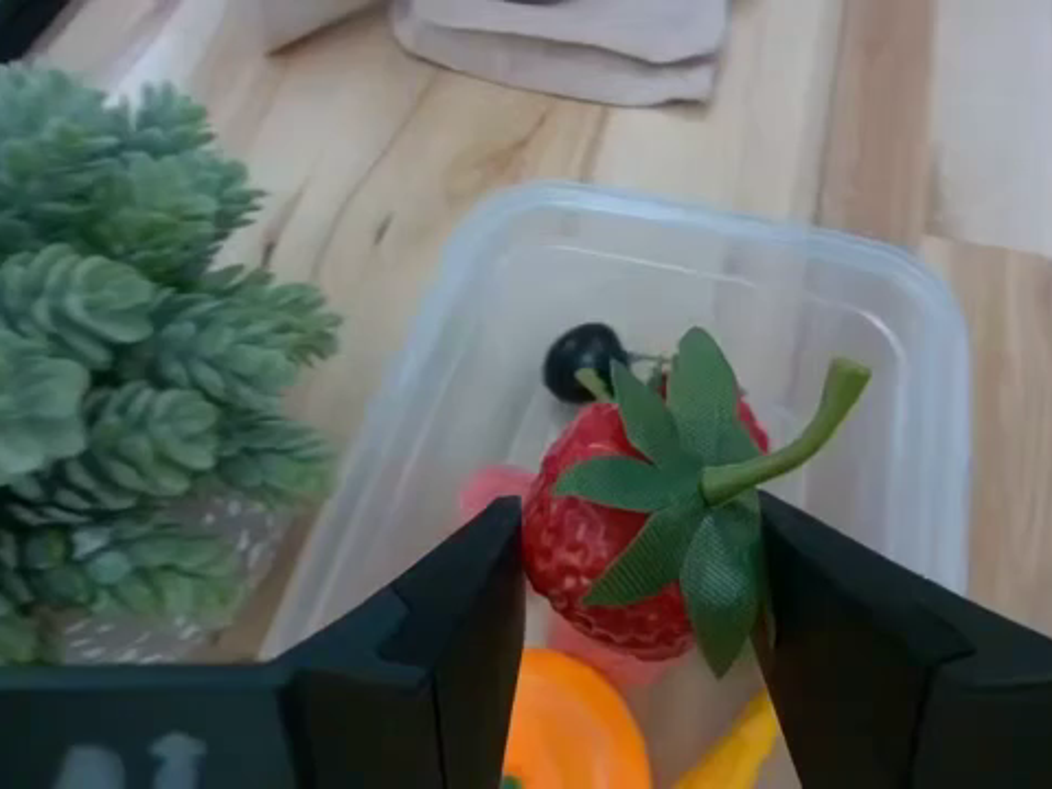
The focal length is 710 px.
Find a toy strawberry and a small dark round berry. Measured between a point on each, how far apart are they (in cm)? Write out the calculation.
Toy strawberry: pixel (641, 511), depth ≈ 9.0 cm
Small dark round berry: pixel (588, 347), depth ≈ 19.3 cm
Difference across the image ≈ 2.9 cm
Depth difference = 19.3 − 9.0 = 10.3 cm
Straight-line distance = √(difference across the image² + depth difference²) = √(2.9² + 10.3²) = 10.7 cm
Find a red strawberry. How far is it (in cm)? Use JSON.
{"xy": [579, 533], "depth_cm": 9.3}
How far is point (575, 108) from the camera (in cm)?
26.7
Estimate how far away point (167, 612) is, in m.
0.12
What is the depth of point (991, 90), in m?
0.26
